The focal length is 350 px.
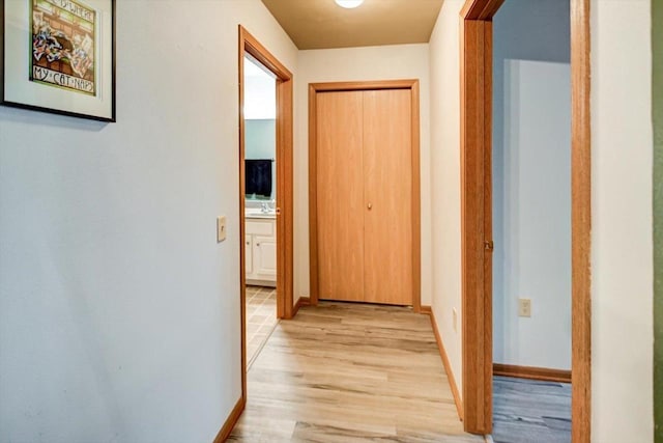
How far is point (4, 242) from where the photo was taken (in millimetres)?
722

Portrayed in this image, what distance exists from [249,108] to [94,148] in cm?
381

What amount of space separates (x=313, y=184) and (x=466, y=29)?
2006 mm

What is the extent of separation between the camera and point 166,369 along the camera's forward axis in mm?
1262

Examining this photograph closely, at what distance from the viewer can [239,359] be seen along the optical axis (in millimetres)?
1885

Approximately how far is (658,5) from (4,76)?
1140 millimetres

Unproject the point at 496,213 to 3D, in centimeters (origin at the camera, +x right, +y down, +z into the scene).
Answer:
(101, -5, 216)

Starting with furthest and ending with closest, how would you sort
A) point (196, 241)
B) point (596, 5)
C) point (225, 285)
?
point (225, 285), point (196, 241), point (596, 5)

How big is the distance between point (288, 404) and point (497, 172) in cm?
181

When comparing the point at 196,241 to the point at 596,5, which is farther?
the point at 196,241

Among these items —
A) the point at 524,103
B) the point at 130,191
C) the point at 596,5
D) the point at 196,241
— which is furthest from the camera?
the point at 524,103

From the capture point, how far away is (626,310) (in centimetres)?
60

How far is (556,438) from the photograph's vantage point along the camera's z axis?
166 cm

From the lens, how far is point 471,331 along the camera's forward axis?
1.68 m

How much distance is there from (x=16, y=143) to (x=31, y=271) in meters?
0.27

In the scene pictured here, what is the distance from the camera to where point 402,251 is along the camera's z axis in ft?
11.1

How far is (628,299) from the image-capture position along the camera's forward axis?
1.95ft

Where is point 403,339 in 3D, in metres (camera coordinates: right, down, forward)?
(0.56, 0.91, 2.73)

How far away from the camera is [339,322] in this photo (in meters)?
3.07

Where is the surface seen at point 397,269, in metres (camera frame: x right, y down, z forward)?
(0.63, 0.46, 3.41)

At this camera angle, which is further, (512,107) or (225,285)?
(512,107)

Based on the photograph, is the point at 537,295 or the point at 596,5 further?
the point at 537,295

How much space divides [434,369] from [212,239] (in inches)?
64.4
